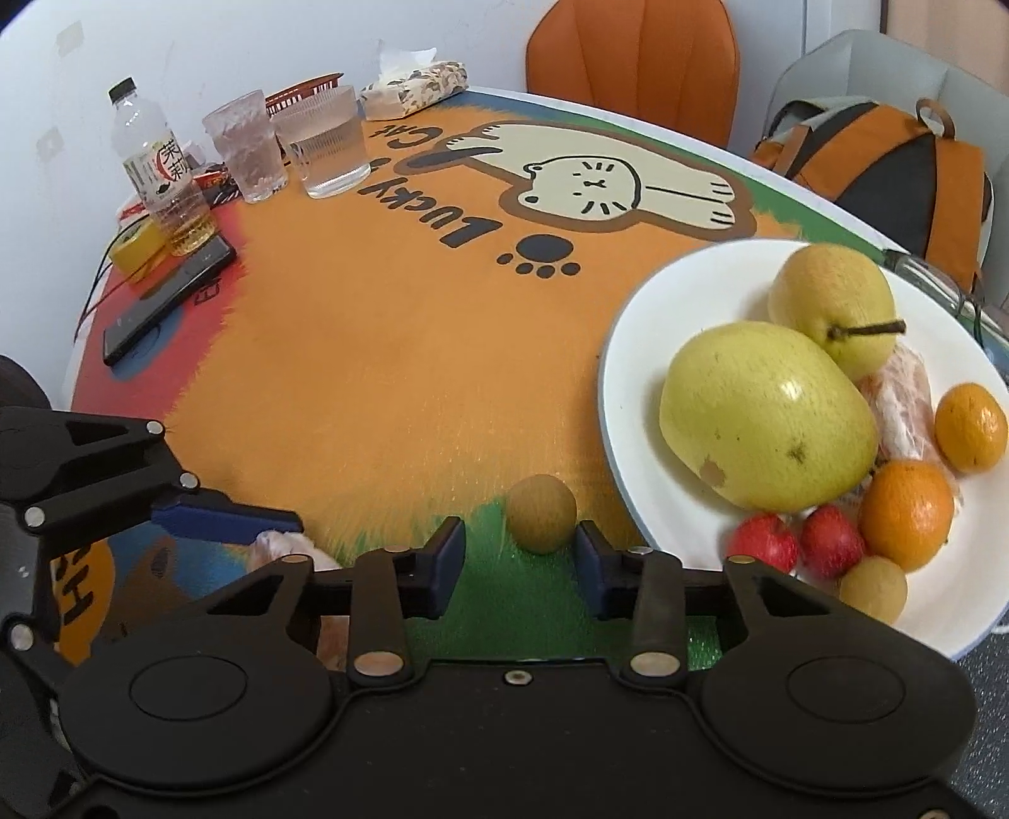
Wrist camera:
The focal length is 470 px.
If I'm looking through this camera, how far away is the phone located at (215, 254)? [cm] About 35.2 cm from the camera.
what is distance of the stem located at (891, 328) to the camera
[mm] 107 mm from the camera.
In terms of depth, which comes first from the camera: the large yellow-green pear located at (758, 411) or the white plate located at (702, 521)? The large yellow-green pear is nearer the lens.
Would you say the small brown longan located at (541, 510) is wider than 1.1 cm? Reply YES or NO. YES
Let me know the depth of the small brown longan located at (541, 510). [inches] The small brown longan located at (541, 510) sits about 6.2 in away.
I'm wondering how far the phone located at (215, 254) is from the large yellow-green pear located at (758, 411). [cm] It's about 44.3 cm.
